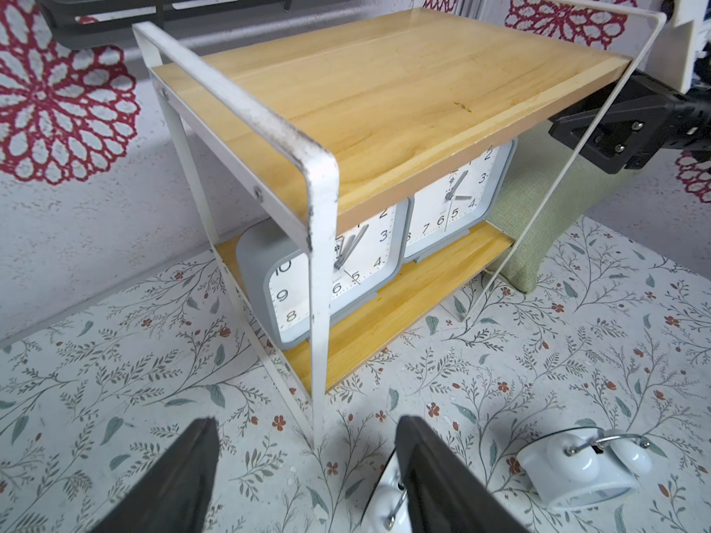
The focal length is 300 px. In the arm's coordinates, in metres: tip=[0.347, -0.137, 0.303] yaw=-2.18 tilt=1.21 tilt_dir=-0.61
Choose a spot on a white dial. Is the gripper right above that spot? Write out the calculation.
White dial: at (363, 245)
Where the gripper would land: (315, 515)
Error right in the image: about 0.040 m
Error up in the image: about 0.154 m
Image right, in the arm's axes = (cos(yaw), sin(yaw)) = (cos(-2.18), sin(-2.18)) = (-0.572, -0.820)
Image up, in the arm's axes = (-sin(yaw), cos(yaw)) = (0.820, -0.572)
Move = error right * image right + error up * image up = 0.040 * (-0.572, -0.820) + 0.154 * (0.820, -0.572) = (0.103, -0.121) m
Goal = tip + move = (0.347, -0.137) + (0.103, -0.121) = (0.450, -0.258) m
Distance to move = sqrt(0.103^2 + (-0.121)^2) = 0.159 m
Lined up (within 0.02 m)? 0.159 >= 0.02, so no
